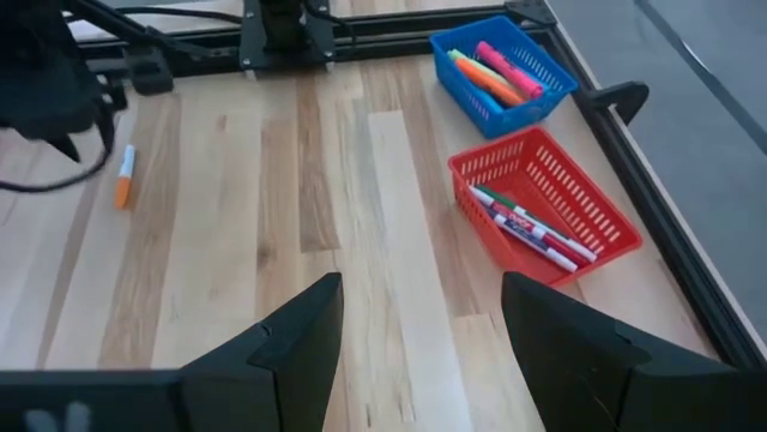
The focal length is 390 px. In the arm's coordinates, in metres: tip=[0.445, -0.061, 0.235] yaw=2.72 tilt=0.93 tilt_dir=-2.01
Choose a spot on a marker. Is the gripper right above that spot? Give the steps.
Marker: pixel (124, 180)
Going straight down, the gripper lands at: (388, 403)
Offset right in the image ≈ -0.292 m
Offset up in the image ≈ 0.219 m
Image right, in the arm's axes = (cos(yaw), sin(yaw)) = (cos(2.72), sin(2.72)) = (-0.912, 0.409)
Image up, in the arm's axes = (-sin(yaw), cos(yaw)) = (-0.409, -0.912)
Move = offset right × image right + offset up × image up = -0.292 × (-0.912, 0.409) + 0.219 × (-0.409, -0.912) = (0.177, -0.319) m
New position = tip + move = (0.445, -0.061) + (0.177, -0.319) = (0.622, -0.380) m
Distance to move = √(0.177² + (-0.319)²) = 0.365 m
Lined up (within 0.02 m)? 0.365 ≥ 0.02, so no
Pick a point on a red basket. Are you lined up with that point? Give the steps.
Red basket: pixel (545, 205)
Going straight down, the gripper lands at: (388, 403)
Offset right in the image ≈ 0.166 m
Offset up in the image ≈ 0.190 m
Image right, in the arm's axes = (cos(yaw), sin(yaw)) = (cos(2.72), sin(2.72)) = (-0.912, 0.409)
Image up, in the arm's axes = (-sin(yaw), cos(yaw)) = (-0.409, -0.912)
Move = offset right × image right + offset up × image up = 0.166 × (-0.912, 0.409) + 0.190 × (-0.409, -0.912) = (-0.229, -0.105) m
New position = tip + move = (0.445, -0.061) + (-0.229, -0.105) = (0.216, -0.166) m
Distance to move = √((-0.229)² + (-0.105)²) = 0.252 m
Lined up (within 0.02 m)? 0.252 ≥ 0.02, so no
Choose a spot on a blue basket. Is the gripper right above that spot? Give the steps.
Blue basket: pixel (503, 72)
Going straight down, the gripper lands at: (388, 403)
Offset right in the image ≈ 0.141 m
Offset up in the image ≈ 0.369 m
Image right, in the arm's axes = (cos(yaw), sin(yaw)) = (cos(2.72), sin(2.72)) = (-0.912, 0.409)
Image up, in the arm's axes = (-sin(yaw), cos(yaw)) = (-0.409, -0.912)
Move = offset right × image right + offset up × image up = 0.141 × (-0.912, 0.409) + 0.369 × (-0.409, -0.912) = (-0.280, -0.279) m
New position = tip + move = (0.445, -0.061) + (-0.280, -0.279) = (0.165, -0.340) m
Distance to move = √((-0.280)² + (-0.279)²) = 0.395 m
Lined up (within 0.02 m)? 0.395 ≥ 0.02, so no
